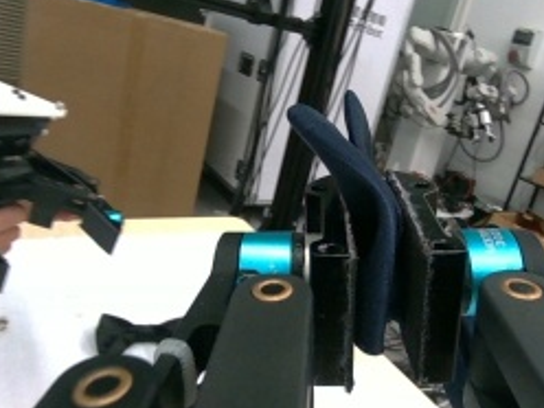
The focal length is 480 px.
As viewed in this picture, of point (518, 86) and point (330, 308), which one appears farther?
point (518, 86)

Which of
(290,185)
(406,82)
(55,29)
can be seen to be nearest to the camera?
(290,185)

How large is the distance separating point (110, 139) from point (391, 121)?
1.932 metres

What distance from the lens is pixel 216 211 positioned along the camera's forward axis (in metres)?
2.435

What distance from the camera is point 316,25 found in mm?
1455

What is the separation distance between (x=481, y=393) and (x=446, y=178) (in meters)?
3.538

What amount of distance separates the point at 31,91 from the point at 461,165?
2.907 metres

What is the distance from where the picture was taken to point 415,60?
2802mm

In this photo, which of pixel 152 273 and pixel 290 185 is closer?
pixel 152 273

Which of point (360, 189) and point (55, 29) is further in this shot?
point (55, 29)

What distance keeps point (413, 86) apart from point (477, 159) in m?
0.989

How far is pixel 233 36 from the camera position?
251.4cm

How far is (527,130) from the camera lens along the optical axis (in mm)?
3137

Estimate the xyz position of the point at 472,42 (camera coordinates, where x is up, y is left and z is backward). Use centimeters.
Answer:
(108.3, -134.6, -305.8)

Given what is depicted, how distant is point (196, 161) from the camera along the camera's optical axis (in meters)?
2.236

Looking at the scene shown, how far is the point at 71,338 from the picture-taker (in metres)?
0.499

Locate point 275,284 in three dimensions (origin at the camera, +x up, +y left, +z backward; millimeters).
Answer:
(-12, -1, -72)

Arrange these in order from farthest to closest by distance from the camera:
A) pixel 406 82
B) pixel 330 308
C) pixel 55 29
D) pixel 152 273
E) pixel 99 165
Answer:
pixel 406 82
pixel 99 165
pixel 55 29
pixel 152 273
pixel 330 308

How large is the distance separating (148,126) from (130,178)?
239mm

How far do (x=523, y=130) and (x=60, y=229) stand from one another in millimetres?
3249

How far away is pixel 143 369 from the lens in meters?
0.059

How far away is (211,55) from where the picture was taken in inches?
82.21

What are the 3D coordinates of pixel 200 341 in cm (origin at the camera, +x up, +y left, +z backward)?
(-2.1, 1.0, -7.3)
